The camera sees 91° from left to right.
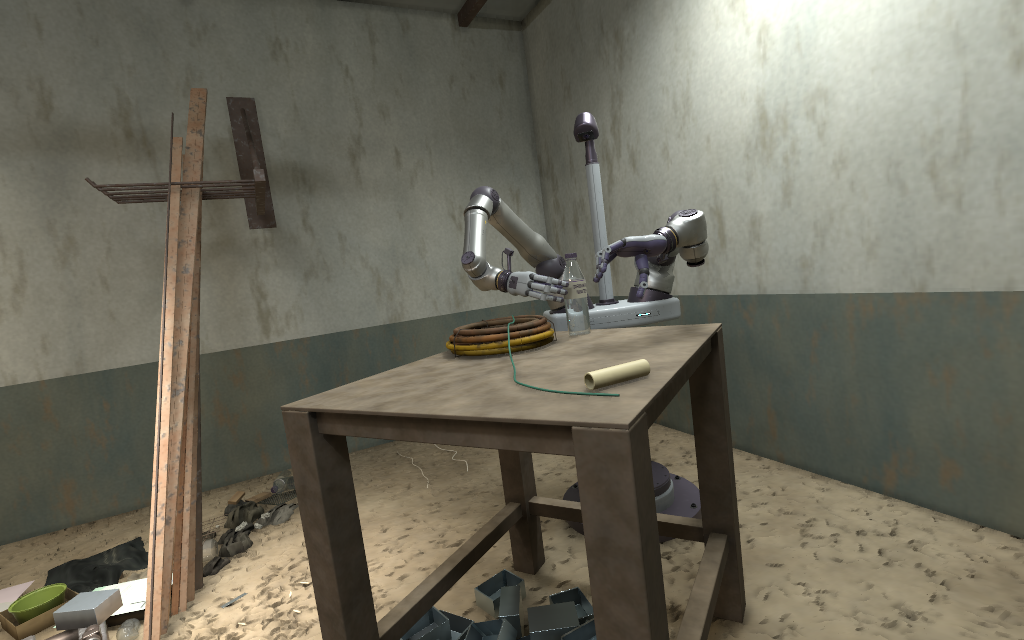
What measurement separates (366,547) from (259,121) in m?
2.344

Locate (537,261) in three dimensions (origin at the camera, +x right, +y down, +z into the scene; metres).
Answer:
(0.092, -0.210, 1.804)

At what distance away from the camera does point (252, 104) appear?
279.9 cm

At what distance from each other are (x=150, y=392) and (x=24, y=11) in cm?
190.1

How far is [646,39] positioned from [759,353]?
1.641 m

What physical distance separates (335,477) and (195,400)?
1.318 m

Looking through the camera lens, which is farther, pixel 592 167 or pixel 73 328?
pixel 73 328

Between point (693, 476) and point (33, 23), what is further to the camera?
point (33, 23)

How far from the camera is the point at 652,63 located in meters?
2.514

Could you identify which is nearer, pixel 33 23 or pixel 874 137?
pixel 874 137

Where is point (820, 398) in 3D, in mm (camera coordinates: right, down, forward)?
(1233, 314, 2007)

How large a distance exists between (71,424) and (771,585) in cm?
313.5

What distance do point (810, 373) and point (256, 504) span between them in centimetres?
254.5

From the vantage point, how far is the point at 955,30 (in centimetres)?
146.7

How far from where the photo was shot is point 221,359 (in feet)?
9.116

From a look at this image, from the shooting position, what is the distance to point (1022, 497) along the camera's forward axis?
58.93 inches

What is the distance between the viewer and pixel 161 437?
171.0 cm

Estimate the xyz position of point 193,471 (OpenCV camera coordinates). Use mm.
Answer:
(-1190, 566, 1877)

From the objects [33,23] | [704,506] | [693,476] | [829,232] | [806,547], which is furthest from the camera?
[33,23]

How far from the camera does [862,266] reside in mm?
1794

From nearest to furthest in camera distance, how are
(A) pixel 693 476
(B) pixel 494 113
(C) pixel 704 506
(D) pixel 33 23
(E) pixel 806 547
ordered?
(C) pixel 704 506 < (E) pixel 806 547 < (A) pixel 693 476 < (D) pixel 33 23 < (B) pixel 494 113

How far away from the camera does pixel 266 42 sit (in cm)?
282.6

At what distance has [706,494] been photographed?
1.313 m
